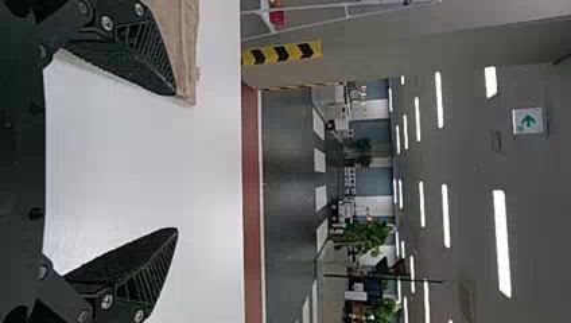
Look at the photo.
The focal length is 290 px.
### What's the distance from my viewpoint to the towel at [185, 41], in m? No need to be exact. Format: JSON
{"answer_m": 0.43}

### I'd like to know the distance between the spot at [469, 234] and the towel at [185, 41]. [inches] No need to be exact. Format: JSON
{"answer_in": 213}

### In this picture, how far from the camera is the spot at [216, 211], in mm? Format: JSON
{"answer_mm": 523}

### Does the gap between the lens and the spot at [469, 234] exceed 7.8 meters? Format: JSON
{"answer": false}

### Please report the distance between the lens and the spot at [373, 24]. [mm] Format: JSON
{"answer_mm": 2060}

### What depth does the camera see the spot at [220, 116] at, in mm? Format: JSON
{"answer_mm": 548}

